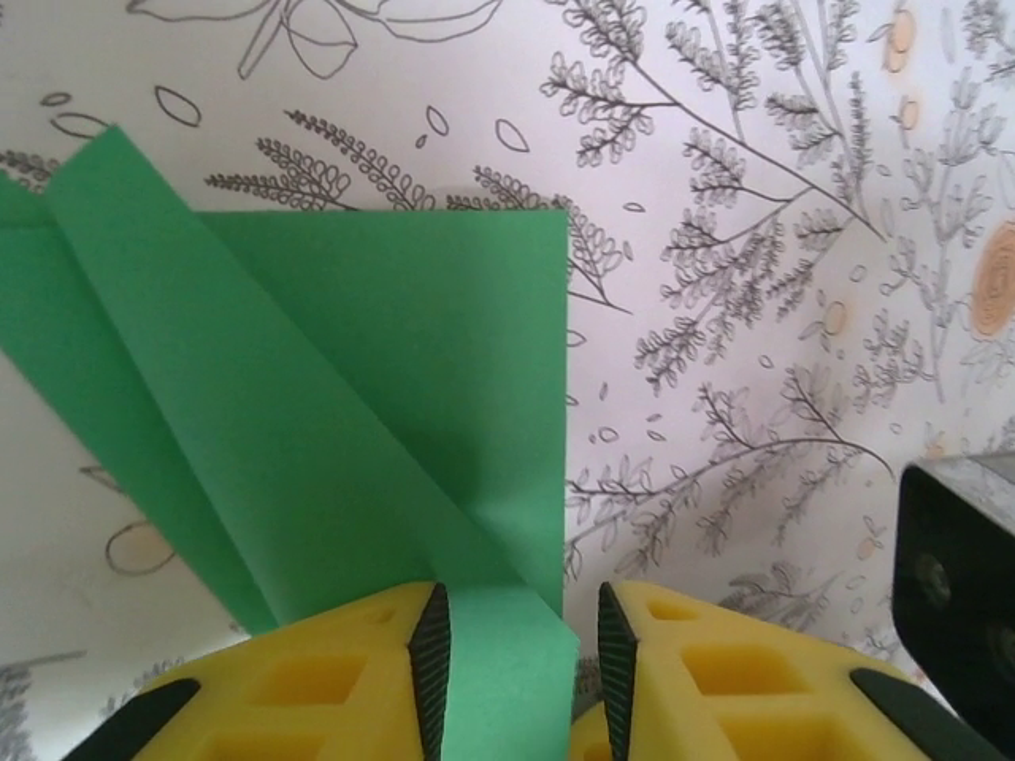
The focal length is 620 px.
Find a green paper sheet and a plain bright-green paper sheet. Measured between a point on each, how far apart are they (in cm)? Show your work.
Green paper sheet: pixel (227, 387), depth ≈ 8.2 cm
Plain bright-green paper sheet: pixel (435, 309), depth ≈ 9.6 cm
Difference in the image plane ≈ 2.9 cm
Depth difference = 9.6 − 8.2 = 1.4 cm
Distance = √(difference in the image plane² + depth difference²) = √(2.9² + 1.4²) = 3.2 cm
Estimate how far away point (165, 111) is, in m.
0.07
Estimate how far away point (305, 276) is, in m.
0.09
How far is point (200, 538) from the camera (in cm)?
8.8
